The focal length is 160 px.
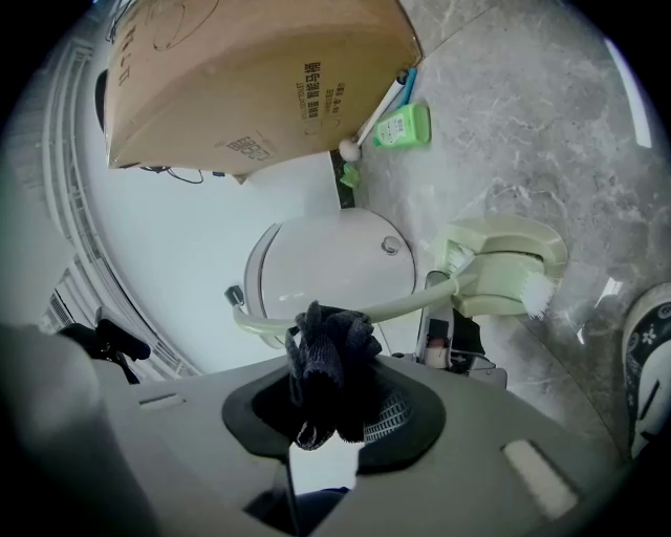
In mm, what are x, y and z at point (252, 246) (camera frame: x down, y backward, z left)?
(-169, -1052, 594)

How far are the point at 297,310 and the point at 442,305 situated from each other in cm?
31.9

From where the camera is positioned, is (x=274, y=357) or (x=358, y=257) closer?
(x=358, y=257)

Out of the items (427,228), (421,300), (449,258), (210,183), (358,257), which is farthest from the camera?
(210,183)

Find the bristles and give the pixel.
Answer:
(538,292)

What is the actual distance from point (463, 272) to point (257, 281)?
418mm

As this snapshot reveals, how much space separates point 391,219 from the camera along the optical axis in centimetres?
52.8

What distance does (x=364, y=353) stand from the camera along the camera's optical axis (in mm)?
86

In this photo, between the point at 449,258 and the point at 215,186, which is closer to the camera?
the point at 449,258

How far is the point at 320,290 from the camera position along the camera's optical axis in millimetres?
391

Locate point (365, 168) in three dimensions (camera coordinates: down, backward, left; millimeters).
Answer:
(-455, -627, -134)

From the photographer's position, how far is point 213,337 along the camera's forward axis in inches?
55.07

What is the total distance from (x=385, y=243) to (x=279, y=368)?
403 mm

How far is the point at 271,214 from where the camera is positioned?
3.190 feet

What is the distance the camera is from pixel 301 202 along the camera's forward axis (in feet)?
3.181

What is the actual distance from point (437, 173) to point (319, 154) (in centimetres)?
84.8

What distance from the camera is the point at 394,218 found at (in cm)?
49.8

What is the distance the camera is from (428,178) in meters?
0.277

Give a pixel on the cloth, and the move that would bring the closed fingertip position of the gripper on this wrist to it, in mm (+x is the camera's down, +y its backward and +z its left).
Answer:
(327, 357), offset (-8, 30, -3)
